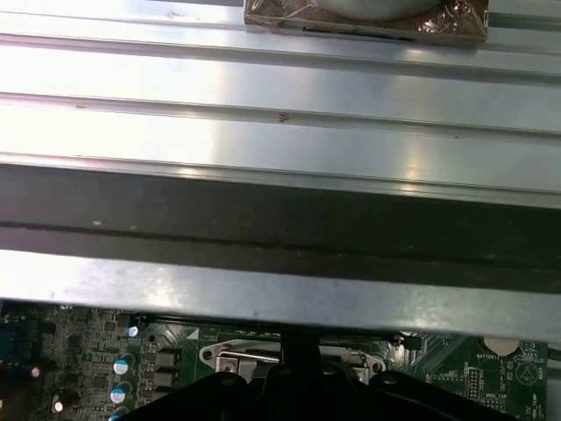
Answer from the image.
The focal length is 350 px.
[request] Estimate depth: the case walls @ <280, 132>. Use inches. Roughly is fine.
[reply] 9 in
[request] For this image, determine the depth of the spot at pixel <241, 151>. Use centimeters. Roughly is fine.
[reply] 23 cm
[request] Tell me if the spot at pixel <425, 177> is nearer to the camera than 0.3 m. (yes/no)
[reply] Yes
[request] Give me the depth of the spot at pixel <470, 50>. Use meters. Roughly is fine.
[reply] 0.23 m
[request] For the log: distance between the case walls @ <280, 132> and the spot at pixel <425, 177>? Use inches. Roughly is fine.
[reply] 4 in
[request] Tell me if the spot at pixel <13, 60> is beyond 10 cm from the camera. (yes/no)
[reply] Yes
